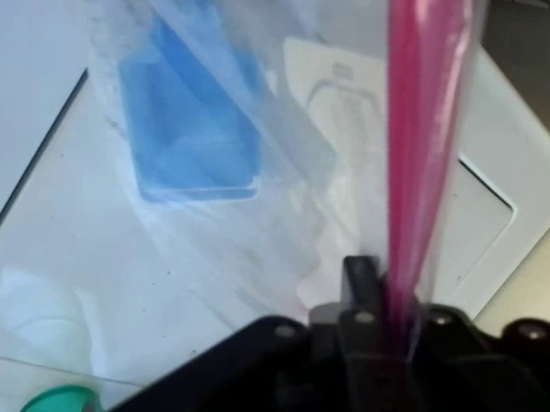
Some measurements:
**Give me the range from the camera to point column 89, row 130. Tell me briefly.**
Point column 89, row 130 sits about 343 mm away.

**Which is closest to the camera between point column 490, row 254 and point column 174, row 289? Tell me briefly.**
The closer one is point column 174, row 289.

**Who is nearer to the camera, point column 410, row 337 or point column 26, row 303? Tell me briefly.**
Point column 410, row 337 is in front.

**Please report the distance between the lens and point column 388, row 312. Tell me briefly.**
Roughly 135 mm from the viewpoint.

**Point column 372, row 346 — depth? Tell me briefly.**
Maybe 113 mm.

